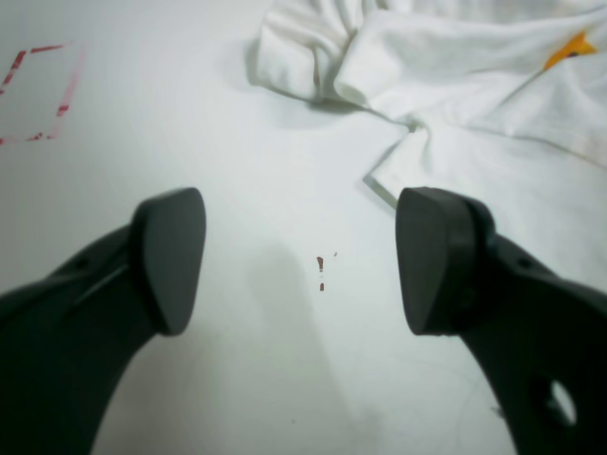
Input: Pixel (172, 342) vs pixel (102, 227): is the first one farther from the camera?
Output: no
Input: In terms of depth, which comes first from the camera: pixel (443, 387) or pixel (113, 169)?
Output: pixel (443, 387)
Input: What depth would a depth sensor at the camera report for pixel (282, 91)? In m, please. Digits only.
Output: 0.313
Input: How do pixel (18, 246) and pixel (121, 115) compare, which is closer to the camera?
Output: pixel (18, 246)
